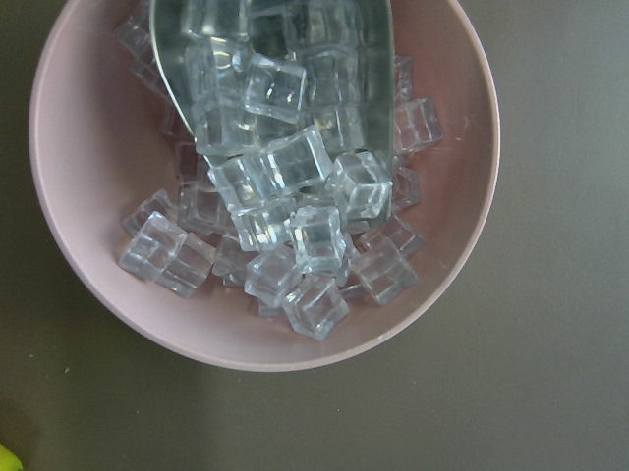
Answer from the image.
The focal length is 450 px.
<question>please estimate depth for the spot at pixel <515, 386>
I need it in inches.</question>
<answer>The camera is 12.5 in from the spot at pixel <515, 386>.</answer>
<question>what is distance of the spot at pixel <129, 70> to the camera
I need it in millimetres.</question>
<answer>Depth: 234 mm.</answer>
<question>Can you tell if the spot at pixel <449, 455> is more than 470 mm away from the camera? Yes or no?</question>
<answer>no</answer>
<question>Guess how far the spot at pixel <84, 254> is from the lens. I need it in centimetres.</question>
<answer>Its depth is about 19.8 cm.</answer>
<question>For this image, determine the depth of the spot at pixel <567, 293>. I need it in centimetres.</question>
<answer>Depth: 31.6 cm.</answer>
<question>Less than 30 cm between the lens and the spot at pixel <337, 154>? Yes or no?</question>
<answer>yes</answer>
